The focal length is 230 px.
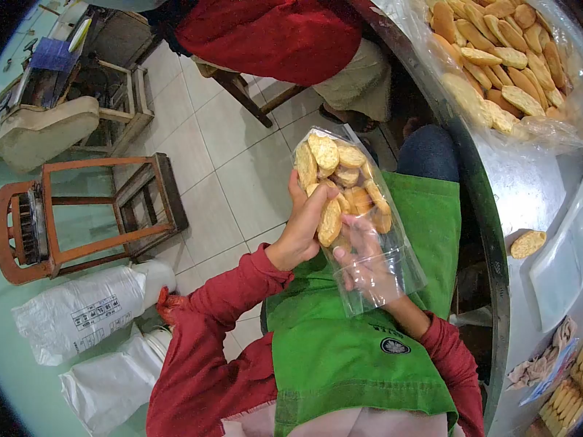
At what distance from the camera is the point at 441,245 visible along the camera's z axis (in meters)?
0.28

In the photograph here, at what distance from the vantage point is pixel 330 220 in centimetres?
29.4

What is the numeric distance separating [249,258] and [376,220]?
17.9cm

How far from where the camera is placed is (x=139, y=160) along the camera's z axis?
106.9 cm

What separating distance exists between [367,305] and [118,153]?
5.943ft

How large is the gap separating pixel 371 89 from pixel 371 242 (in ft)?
1.47

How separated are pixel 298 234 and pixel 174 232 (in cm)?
105.7

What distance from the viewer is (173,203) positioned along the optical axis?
1.12m

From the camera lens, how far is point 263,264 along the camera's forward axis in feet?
0.92

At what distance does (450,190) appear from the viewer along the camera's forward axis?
0.27m

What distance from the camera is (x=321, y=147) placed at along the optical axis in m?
0.34

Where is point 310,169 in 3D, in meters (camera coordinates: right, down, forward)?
(0.030, -0.075, 0.342)

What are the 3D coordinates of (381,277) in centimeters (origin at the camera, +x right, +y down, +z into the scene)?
(11.3, 7.5, 26.0)

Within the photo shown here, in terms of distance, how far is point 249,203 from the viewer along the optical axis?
1080 millimetres

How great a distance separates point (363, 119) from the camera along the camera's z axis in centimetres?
85.8

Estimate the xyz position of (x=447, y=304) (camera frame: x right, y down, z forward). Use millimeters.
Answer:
(284, 157, 314)

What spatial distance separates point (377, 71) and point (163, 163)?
1.18m

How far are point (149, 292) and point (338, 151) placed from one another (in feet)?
4.05
